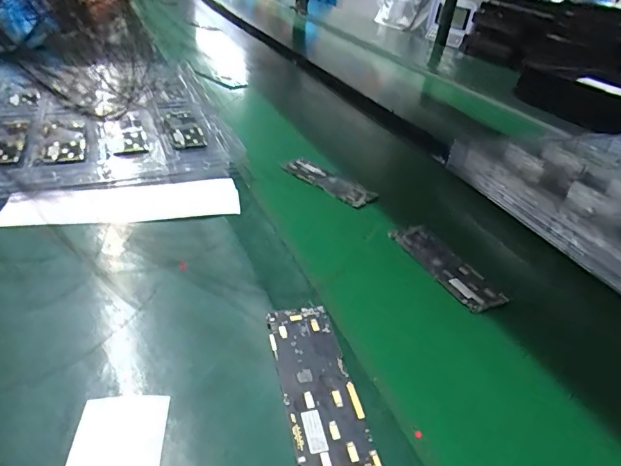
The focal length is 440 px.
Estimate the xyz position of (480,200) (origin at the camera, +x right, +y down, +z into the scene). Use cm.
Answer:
(21.4, -4.1, 55.3)

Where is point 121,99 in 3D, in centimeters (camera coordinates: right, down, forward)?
(-25.5, -18.1, 59.3)

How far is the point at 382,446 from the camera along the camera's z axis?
24.5cm

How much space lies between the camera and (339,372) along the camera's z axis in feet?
0.937

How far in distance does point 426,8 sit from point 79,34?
5.001ft

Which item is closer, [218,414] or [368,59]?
[218,414]

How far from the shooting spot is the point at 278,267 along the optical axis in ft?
1.217

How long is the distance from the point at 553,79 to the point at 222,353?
96.7 cm

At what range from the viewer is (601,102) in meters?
0.844

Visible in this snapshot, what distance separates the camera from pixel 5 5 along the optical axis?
565 mm

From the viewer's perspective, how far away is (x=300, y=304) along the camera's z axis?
1.099ft

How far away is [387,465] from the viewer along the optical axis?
23.7cm

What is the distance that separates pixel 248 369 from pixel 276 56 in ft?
2.875

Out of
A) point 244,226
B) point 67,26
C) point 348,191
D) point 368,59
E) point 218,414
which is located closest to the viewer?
point 218,414

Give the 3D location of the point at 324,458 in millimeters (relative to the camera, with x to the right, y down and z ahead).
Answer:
(7, 122, 238)

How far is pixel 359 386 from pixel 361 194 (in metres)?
0.282

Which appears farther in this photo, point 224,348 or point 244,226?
point 244,226

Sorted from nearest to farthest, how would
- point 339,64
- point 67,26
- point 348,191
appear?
1. point 348,191
2. point 67,26
3. point 339,64

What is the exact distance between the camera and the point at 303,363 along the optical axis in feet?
0.948

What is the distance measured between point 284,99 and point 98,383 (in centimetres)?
80.2

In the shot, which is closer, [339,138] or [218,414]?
[218,414]

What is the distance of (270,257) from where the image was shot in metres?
0.380

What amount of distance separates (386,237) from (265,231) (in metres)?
0.126
